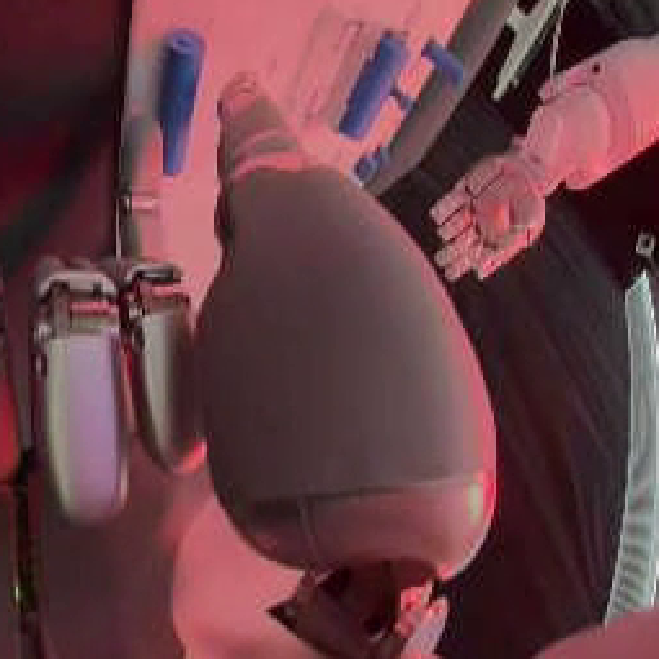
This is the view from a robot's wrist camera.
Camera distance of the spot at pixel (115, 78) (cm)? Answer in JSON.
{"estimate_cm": 9.3}
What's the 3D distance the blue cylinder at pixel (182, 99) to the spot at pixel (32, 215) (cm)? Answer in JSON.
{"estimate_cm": 7.4}
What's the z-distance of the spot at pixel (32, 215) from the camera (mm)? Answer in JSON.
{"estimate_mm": 100}
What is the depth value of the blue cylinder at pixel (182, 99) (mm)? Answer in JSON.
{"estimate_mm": 109}
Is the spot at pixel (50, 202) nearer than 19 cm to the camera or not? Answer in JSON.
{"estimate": true}
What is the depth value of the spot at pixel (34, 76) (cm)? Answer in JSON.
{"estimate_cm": 6.7}
